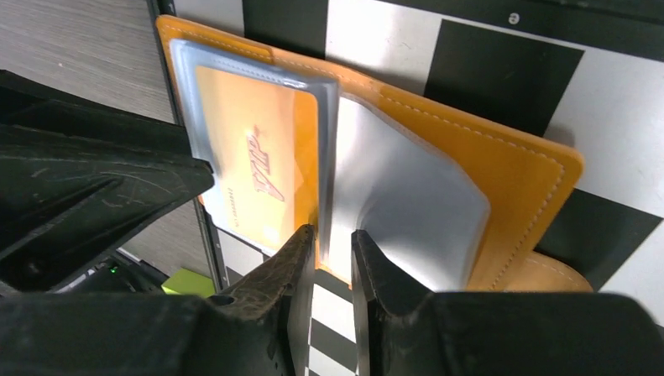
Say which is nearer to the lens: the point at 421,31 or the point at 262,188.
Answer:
point at 421,31
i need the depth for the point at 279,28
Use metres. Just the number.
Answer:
0.125
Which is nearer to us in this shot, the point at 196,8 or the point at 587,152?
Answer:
point at 587,152
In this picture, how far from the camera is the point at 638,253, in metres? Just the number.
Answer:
0.100
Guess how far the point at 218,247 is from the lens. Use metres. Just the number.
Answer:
0.240
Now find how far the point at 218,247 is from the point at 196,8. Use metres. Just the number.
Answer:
0.149
